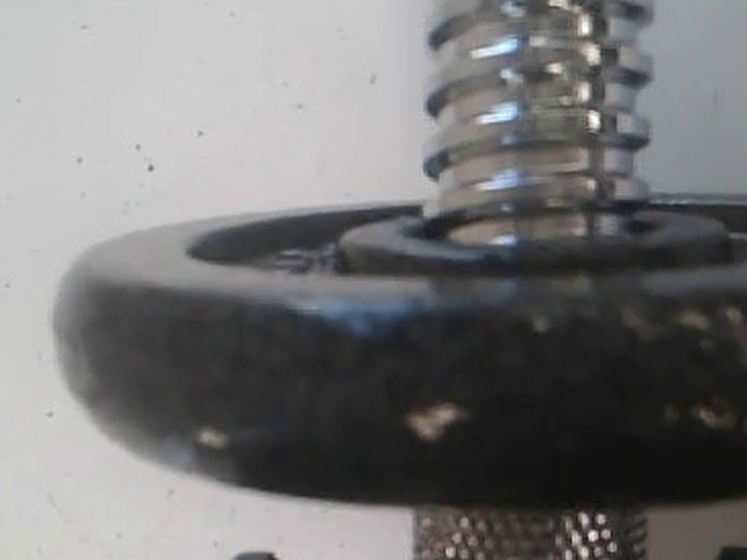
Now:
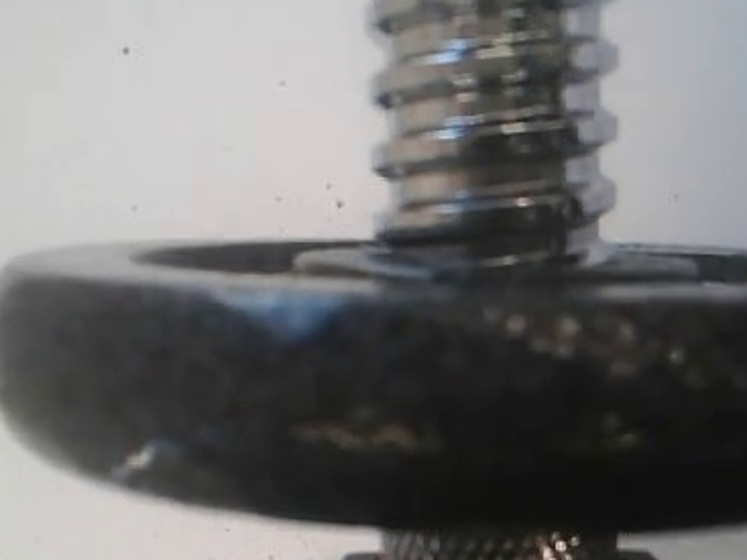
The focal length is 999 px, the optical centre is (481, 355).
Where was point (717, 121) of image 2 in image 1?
hidden
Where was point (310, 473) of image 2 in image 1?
on the gripper
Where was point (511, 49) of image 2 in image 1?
moved
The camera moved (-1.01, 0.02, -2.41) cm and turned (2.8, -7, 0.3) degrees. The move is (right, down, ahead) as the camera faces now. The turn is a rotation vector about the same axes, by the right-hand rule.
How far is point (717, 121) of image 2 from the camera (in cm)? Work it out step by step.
Match in image 1: hidden, so can't triangulate
Estimated depth: about 17.4 cm
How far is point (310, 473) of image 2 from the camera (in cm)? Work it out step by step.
Match in image 1: it moves with the camera, so can't triangulate
Estimated depth: about 6.3 cm
